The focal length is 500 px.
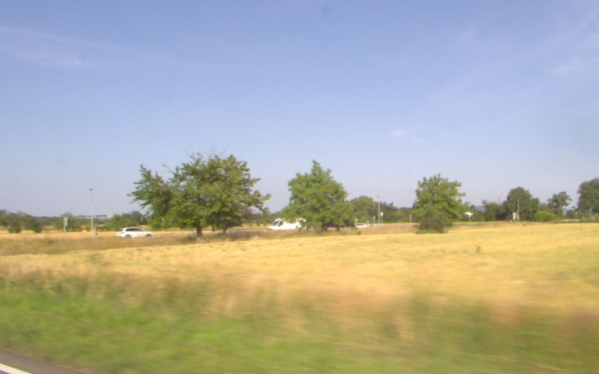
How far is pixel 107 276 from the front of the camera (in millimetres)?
10973

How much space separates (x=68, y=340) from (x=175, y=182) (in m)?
33.9

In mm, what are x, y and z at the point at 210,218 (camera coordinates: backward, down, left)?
(-41088, 2466, 6957)

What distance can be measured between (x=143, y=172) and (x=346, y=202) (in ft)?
69.3

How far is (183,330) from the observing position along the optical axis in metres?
7.11

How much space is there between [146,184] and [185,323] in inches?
1386

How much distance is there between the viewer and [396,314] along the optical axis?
6.25 m

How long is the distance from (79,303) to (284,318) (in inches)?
183

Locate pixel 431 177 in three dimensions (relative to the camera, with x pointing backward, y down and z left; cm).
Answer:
(-7558, -148, -2053)

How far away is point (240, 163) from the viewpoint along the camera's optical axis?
46374mm

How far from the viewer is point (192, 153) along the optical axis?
42119 millimetres

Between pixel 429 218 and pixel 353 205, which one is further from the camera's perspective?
pixel 429 218

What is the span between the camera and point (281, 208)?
55.1m

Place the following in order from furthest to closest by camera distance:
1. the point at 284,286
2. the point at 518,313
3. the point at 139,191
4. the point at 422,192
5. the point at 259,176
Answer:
the point at 422,192
the point at 259,176
the point at 139,191
the point at 284,286
the point at 518,313

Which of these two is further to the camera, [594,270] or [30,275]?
[30,275]

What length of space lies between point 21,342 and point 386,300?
4.94 meters

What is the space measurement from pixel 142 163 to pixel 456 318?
37.6 metres

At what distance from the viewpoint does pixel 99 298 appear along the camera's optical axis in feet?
34.2

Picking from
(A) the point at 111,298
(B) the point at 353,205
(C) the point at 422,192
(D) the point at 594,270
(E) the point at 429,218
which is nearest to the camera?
(A) the point at 111,298

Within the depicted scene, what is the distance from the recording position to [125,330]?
24.9 feet

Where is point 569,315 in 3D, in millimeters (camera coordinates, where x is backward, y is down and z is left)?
(-4927, 1316, -2895)

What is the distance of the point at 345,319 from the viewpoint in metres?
6.75

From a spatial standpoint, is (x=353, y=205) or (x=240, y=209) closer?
(x=240, y=209)
